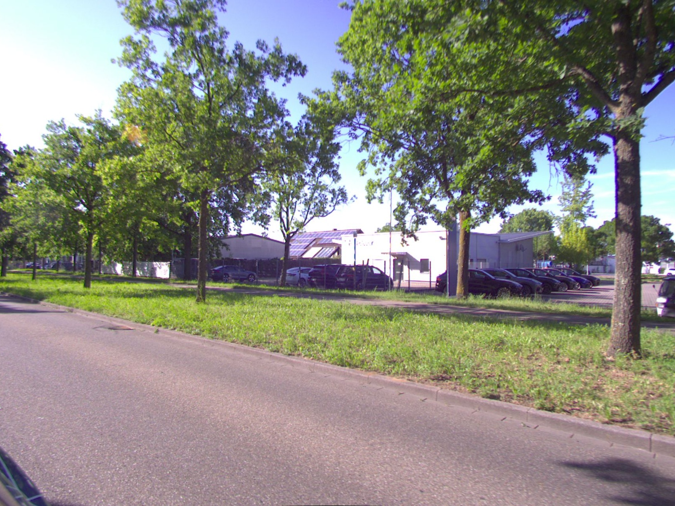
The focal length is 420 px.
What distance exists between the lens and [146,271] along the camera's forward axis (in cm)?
4675

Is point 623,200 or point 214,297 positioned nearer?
point 623,200

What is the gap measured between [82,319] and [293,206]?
8.34 metres

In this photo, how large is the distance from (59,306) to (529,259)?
155 feet

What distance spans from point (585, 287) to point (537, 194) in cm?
2198

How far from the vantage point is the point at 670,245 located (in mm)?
57880

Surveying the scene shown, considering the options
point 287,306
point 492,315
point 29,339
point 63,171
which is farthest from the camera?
point 63,171

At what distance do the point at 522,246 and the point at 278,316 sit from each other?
139 feet

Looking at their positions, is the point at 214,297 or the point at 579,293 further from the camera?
the point at 579,293

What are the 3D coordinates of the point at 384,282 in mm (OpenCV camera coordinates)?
(2852, 1755, 25777)

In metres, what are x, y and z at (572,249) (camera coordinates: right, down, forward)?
(27.31, -0.43, 49.08)

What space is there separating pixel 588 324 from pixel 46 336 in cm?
1198

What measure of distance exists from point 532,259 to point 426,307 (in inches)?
1644

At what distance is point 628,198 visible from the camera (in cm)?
607

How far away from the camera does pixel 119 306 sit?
45.3ft

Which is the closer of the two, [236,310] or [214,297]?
[236,310]

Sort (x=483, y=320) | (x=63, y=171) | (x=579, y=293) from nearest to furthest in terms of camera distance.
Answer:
(x=483, y=320) → (x=63, y=171) → (x=579, y=293)

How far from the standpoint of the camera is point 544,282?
28.0 meters

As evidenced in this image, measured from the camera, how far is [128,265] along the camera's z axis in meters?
50.9

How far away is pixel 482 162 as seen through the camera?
809cm

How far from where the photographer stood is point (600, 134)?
670cm

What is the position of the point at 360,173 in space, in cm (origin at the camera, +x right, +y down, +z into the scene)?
(96, -315, 1714)

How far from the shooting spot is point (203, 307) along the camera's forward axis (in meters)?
13.1
